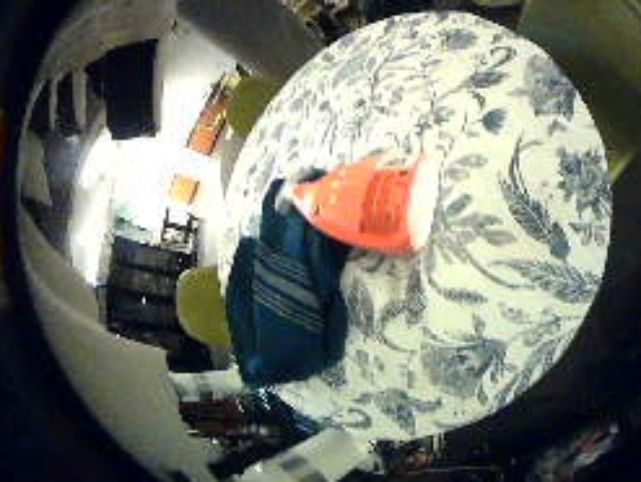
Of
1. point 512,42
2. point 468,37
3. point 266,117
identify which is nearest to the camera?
point 512,42

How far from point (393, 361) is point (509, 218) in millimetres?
208

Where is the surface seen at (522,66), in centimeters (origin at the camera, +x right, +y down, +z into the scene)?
(25.2, -21.9, 8.9)

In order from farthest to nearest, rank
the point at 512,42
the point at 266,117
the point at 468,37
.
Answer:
the point at 266,117 → the point at 468,37 → the point at 512,42

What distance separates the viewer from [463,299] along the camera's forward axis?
16.3 centimetres

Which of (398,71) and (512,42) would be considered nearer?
(512,42)

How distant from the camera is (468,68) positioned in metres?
0.15

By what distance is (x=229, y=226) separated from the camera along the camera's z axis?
0.63m

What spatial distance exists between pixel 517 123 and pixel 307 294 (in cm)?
32.3

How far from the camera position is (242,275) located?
0.29m

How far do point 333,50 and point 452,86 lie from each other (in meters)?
0.46

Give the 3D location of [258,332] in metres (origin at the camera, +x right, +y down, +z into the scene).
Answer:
(-0.080, 0.114, 0.238)

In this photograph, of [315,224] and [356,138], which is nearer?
[315,224]

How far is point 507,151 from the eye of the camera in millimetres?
129

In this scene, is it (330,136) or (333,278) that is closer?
(333,278)

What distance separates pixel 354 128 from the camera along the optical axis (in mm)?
297

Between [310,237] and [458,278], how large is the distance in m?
0.18

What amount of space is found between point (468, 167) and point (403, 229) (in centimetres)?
11.3

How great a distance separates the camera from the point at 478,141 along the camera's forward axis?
15.2 centimetres

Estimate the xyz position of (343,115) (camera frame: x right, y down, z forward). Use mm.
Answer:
(35, -237, 322)

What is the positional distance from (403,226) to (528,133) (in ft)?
0.60

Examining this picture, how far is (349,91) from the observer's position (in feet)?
1.06

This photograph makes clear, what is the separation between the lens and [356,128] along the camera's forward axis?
292 mm
